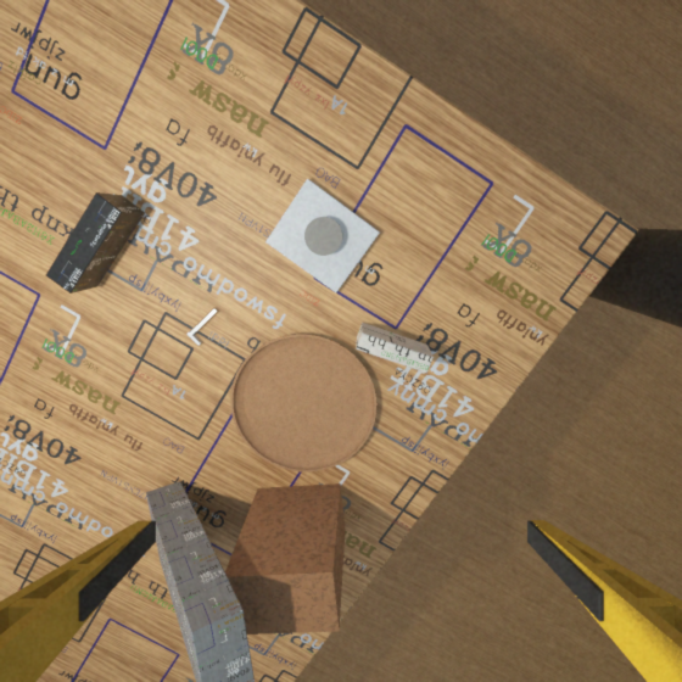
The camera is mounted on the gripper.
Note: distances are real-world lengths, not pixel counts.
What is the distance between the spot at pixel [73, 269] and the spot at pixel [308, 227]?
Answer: 19.0 centimetres.
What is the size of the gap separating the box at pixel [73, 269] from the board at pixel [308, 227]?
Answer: 10.7 centimetres.
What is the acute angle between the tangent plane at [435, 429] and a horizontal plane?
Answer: 0°.
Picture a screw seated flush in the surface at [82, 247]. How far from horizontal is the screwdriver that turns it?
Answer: 90°.
